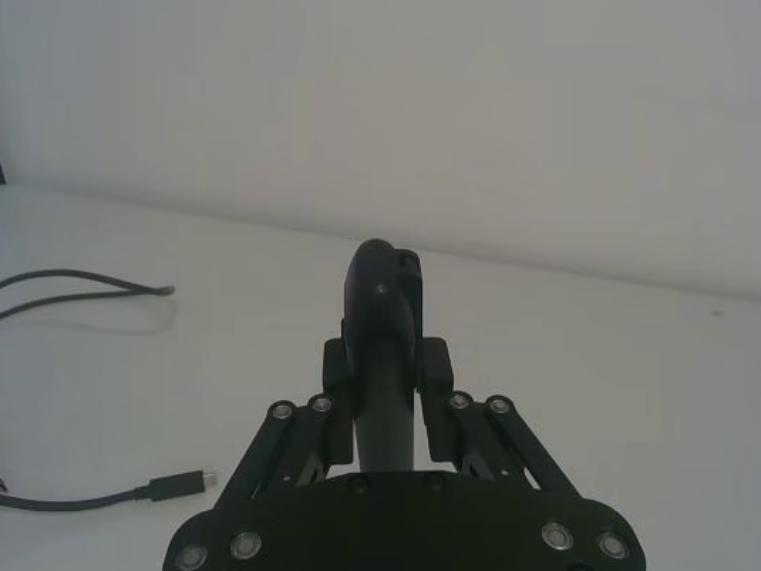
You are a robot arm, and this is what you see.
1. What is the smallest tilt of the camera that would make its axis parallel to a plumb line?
approximately 60°
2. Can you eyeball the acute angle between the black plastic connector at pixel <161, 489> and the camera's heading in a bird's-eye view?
approximately 71°
